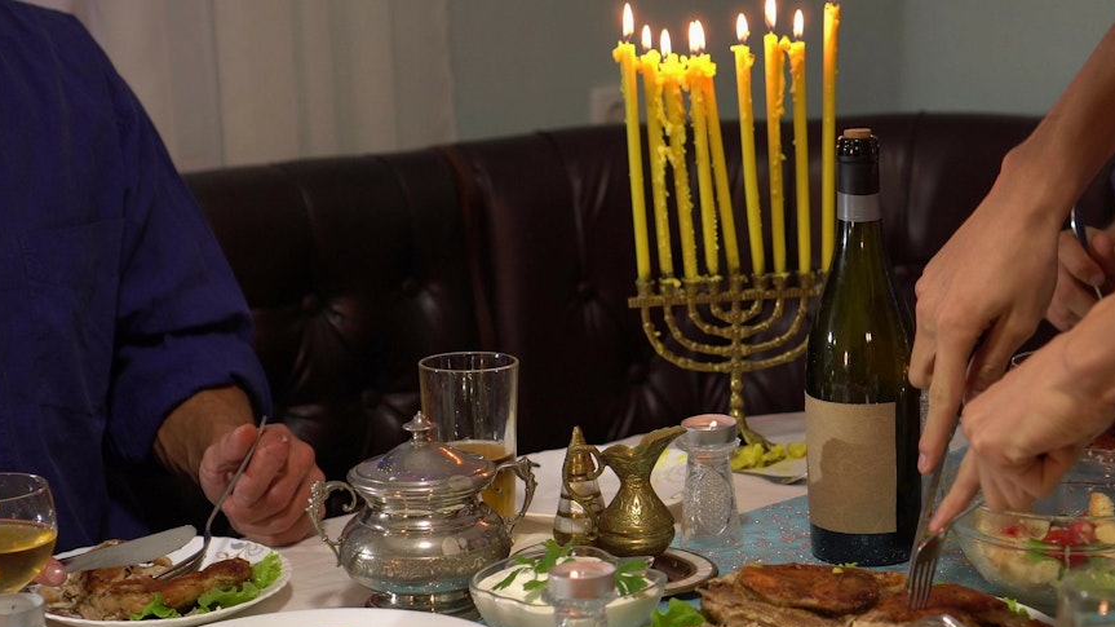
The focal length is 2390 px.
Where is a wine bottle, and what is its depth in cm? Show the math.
Pixel: (862, 388)
Endpoints: (855, 129), (864, 563)
Size in the image = sqrt((864 - 855)**2 + (563 - 129)**2) = 434 px
Actual size ~ 30.9 cm
Depth = focal length * actual size / size in the image = 2390 * 30.9 / 434 = 170.2 cm
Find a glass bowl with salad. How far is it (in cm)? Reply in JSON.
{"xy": [1084, 526], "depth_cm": 156.1}
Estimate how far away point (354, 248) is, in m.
2.567
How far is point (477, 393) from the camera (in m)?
1.836
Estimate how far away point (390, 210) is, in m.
2.598
